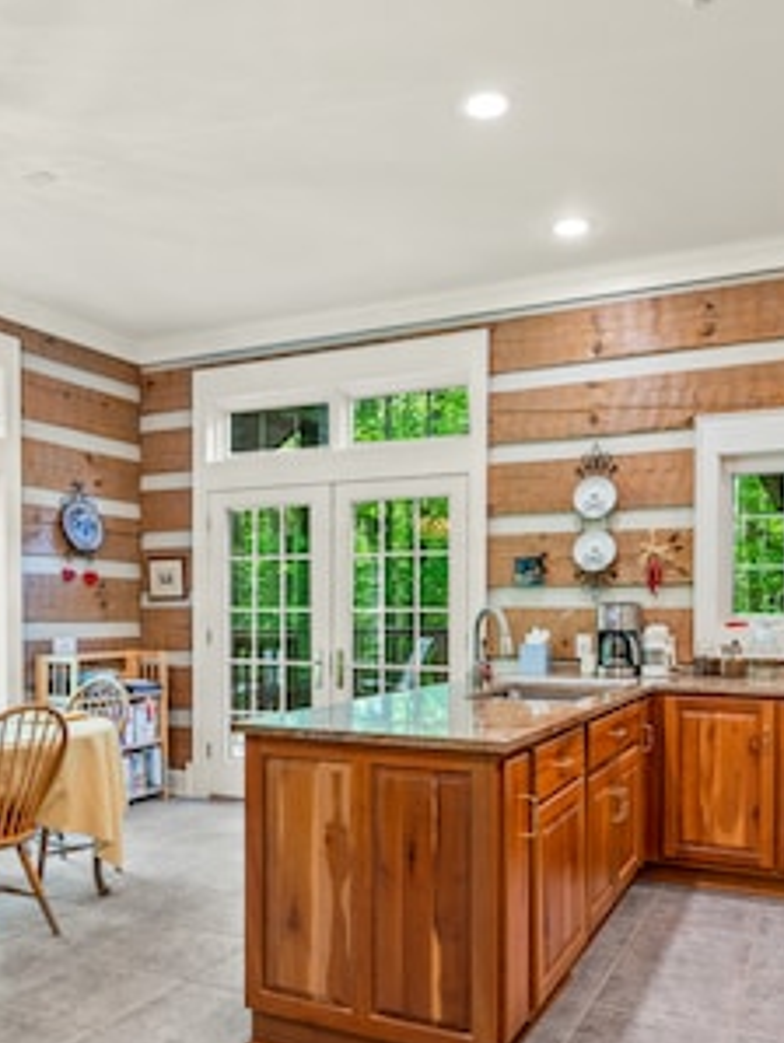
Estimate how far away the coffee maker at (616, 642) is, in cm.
464.8
